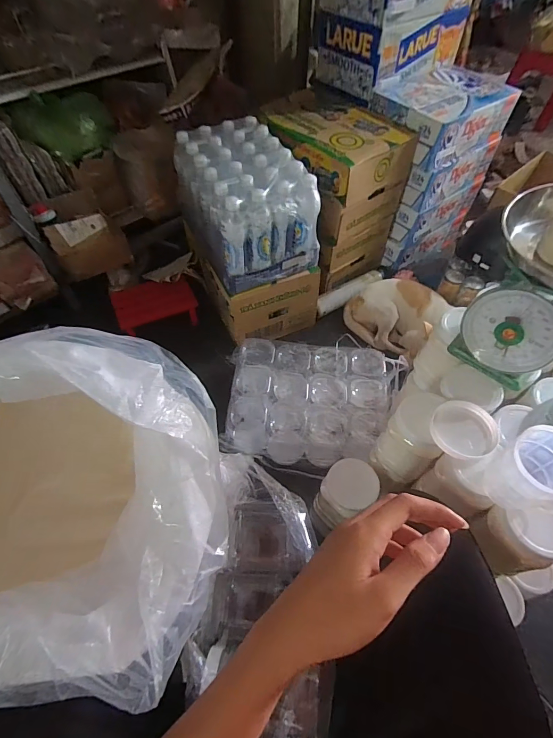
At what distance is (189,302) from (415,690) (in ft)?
3.596

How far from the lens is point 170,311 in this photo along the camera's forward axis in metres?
1.207

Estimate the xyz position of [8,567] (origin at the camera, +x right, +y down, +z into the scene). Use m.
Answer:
(-0.341, 0.254, 0.454)

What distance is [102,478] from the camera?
57.5 cm

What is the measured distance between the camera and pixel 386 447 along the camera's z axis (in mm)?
642

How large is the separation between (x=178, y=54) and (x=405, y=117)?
0.786 meters

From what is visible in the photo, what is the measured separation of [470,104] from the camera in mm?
1074

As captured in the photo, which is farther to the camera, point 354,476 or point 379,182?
point 379,182

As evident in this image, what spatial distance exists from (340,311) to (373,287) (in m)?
0.128

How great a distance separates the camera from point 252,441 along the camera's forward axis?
91.2cm

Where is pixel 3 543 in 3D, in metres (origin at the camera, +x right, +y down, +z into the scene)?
(-0.358, 0.230, 0.470)

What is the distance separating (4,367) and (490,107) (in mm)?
1340

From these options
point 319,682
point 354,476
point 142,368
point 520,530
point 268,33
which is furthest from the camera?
point 268,33

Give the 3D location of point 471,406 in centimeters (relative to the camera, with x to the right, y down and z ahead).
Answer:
(29.8, 6.0, 56.9)

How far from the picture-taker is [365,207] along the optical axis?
109.0 centimetres

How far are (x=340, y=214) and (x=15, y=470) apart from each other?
94.9 centimetres

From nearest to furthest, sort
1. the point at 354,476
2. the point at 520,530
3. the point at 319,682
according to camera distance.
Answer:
1. the point at 319,682
2. the point at 520,530
3. the point at 354,476

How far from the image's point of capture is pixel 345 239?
1124mm

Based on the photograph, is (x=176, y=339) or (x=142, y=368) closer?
(x=142, y=368)

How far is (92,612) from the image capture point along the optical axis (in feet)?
1.030

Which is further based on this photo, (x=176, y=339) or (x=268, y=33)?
(x=268, y=33)

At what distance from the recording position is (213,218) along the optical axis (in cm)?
92.1

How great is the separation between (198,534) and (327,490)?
368 mm
